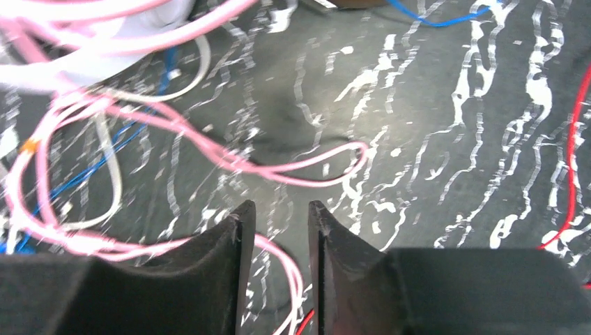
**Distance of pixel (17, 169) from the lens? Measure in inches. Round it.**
10 inches

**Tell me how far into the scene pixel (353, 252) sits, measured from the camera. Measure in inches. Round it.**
3 inches

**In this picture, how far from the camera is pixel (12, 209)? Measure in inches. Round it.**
10 inches

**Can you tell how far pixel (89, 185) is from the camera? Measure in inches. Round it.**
10 inches

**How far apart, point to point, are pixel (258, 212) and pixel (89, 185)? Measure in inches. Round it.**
6 inches

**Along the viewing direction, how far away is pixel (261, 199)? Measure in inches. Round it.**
10 inches

